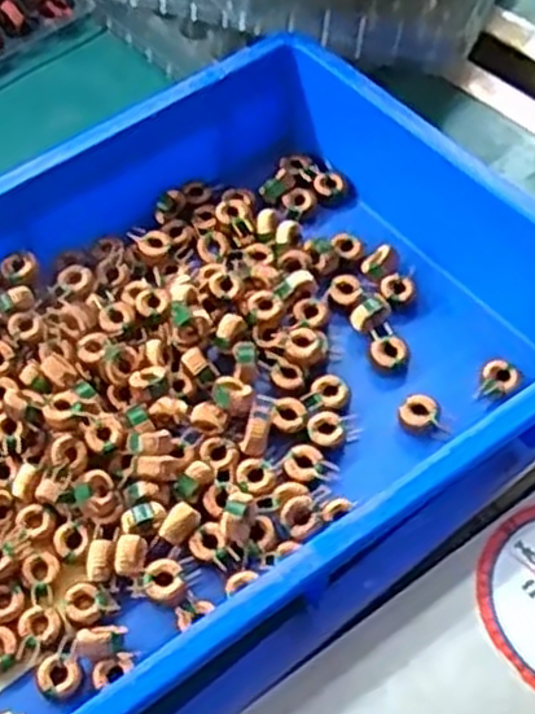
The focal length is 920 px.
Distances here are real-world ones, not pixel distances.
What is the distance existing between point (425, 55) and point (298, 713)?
0.440 m

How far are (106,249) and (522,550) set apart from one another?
0.289 m

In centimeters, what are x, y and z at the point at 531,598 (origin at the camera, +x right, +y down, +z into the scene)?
(11.5, 10.7, 42.9)

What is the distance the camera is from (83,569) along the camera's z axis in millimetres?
452

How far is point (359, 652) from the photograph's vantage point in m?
0.410

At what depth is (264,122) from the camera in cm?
60.2

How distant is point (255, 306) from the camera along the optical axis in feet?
1.747

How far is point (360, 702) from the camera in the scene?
39.9 centimetres

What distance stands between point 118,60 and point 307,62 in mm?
179

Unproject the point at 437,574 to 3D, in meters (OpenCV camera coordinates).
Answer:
(0.076, 0.099, 0.434)

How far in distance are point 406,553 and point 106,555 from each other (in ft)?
0.499

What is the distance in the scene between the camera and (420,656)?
0.411m

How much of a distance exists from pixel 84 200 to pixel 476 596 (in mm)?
309

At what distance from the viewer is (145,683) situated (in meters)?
0.362

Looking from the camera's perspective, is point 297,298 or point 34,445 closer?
point 34,445

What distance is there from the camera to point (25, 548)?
1.498 ft

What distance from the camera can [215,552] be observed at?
45.7 centimetres

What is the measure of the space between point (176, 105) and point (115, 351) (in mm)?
161

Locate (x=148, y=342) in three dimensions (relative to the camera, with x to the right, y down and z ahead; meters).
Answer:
(-0.068, -0.008, 0.516)

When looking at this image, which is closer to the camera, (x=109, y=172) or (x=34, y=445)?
(x=34, y=445)
